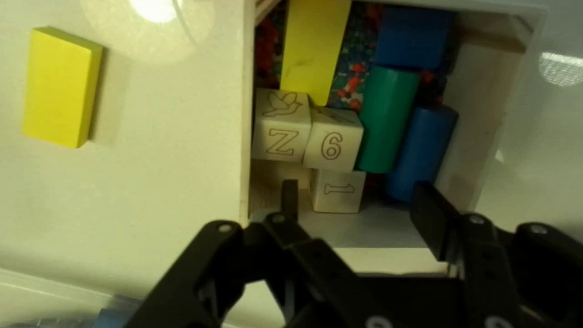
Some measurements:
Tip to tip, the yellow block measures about 0.06 m.
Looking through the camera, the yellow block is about 0.18 m away.
